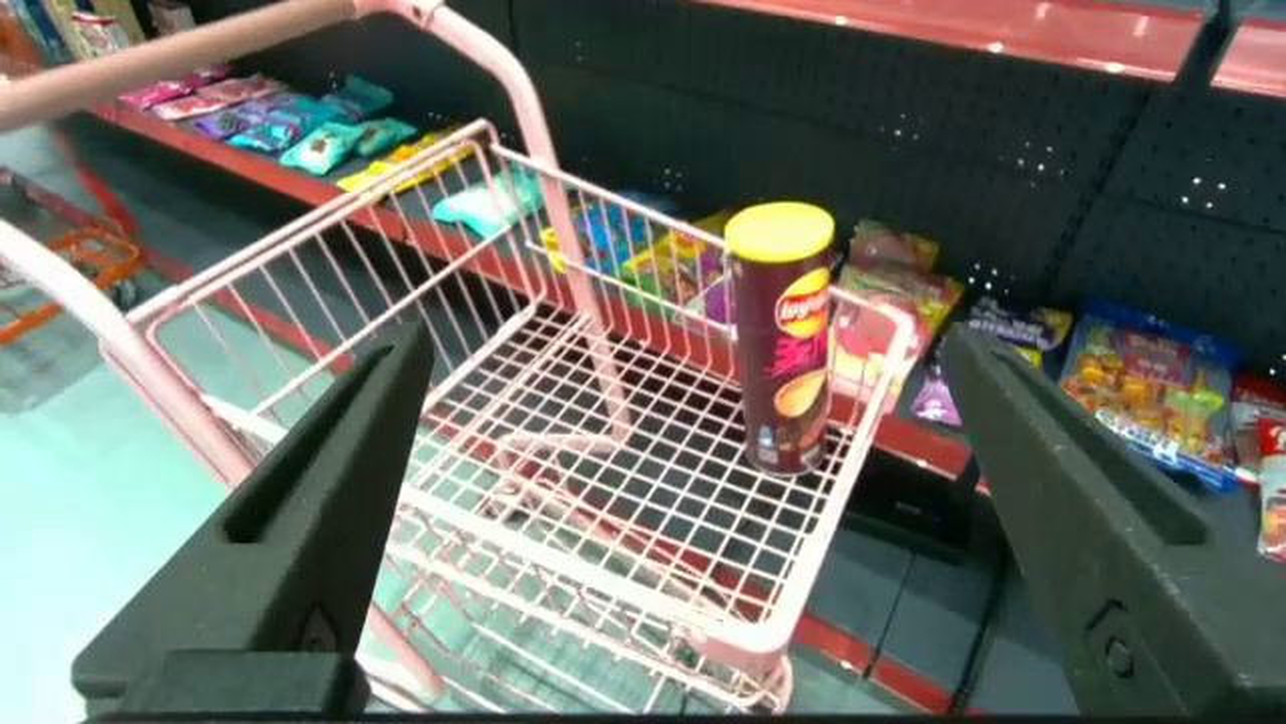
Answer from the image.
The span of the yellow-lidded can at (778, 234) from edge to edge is 2.4 in.
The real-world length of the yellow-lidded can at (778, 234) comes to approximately 8.2 in.
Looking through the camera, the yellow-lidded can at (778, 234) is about 16.5 in away.
